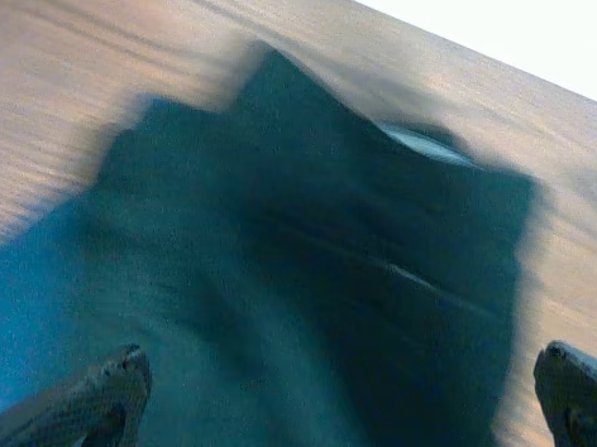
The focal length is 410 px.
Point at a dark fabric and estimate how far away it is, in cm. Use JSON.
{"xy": [337, 356], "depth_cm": 22.9}
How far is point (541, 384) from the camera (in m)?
0.094
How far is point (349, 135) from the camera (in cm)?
28.0
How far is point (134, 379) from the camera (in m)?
0.088
